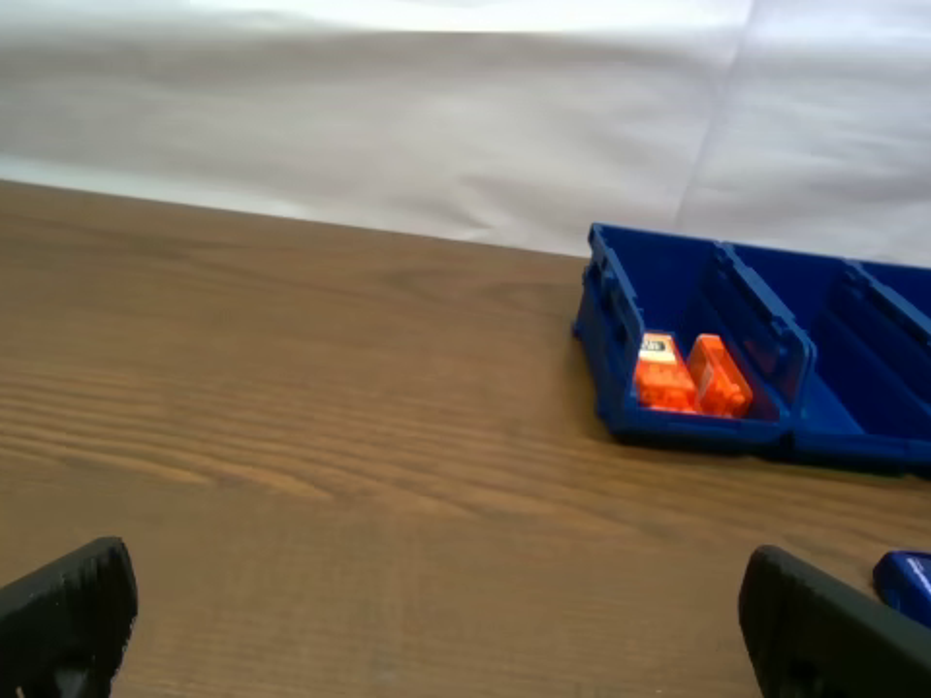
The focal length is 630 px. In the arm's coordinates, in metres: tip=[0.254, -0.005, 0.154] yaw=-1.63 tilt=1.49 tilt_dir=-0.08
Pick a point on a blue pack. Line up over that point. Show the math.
Blue pack: at (928, 584)
Spot straight below the gripper: below the picture
Gap right in the picture ≈ 0.240 m
Gap up in the picture ≈ 0.135 m
Picture right, in the arm's axes = (cos(yaw), sin(yaw)) = (cos(-1.63), sin(-1.63)) = (-0.059, -0.998)
Picture up, in the arm's axes = (-sin(yaw), cos(yaw)) = (0.998, -0.059)
Move = gap right × picture right + gap up × picture up = 0.240 × (-0.059, -0.998) + 0.135 × (0.998, -0.059) = (0.121, -0.247) m
New position = tip + move = (0.254, -0.005) + (0.121, -0.247) = (0.375, -0.252) m
Length of the move = √(0.121² + (-0.247)²) = 0.275 m
Lined up to begin with (within 0.02 m)? 0.275 ≥ 0.02, so no
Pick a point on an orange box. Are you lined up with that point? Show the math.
Orange box: at (724, 394)
Spot straight below the gripper: below the picture
Gap right in the picture ≈ 0.179 m
Gap up in the picture ≈ 0.247 m
Picture right, in the arm's axes = (cos(yaw), sin(yaw)) = (cos(-1.63), sin(-1.63)) = (-0.059, -0.998)
Picture up, in the arm's axes = (-sin(yaw), cos(yaw)) = (0.998, -0.059)
Move = gap right × picture right + gap up × picture up = 0.179 × (-0.059, -0.998) + 0.247 × (0.998, -0.059) = (0.236, -0.193) m
New position = tip + move = (0.254, -0.005) + (0.236, -0.193) = (0.490, -0.198) m
Length of the move = √(0.236² + (-0.193)²) = 0.305 m
Lined up (within 0.02 m)? 0.305 ≥ 0.02, so no
